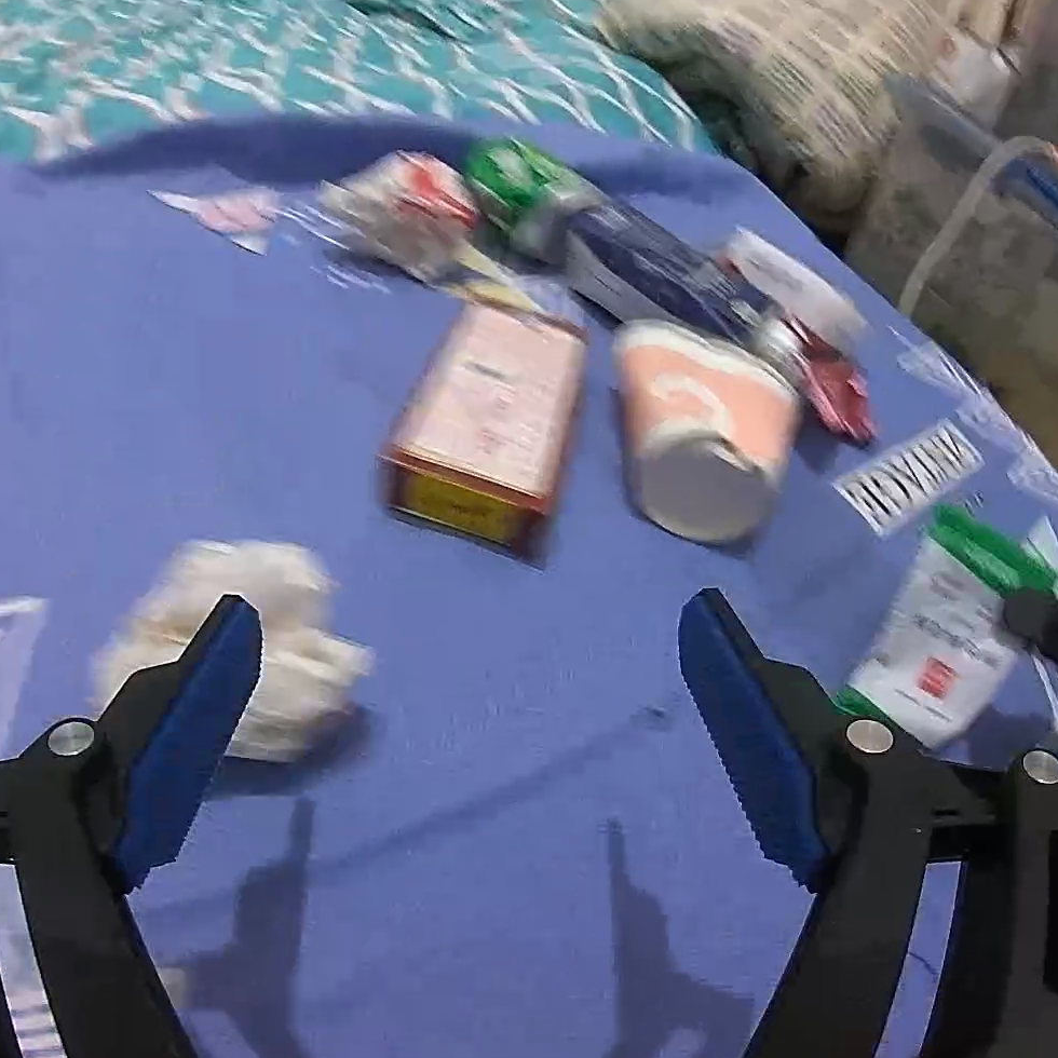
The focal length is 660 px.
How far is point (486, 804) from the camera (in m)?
0.163
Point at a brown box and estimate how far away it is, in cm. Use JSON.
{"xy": [491, 415], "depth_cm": 24.0}
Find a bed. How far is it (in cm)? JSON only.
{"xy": [232, 15], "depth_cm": 79.4}
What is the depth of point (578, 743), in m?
0.182
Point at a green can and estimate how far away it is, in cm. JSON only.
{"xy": [524, 200], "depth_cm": 36.2}
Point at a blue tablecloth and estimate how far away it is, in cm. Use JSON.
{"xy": [58, 358], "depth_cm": 24.7}
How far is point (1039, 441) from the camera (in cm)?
50.8
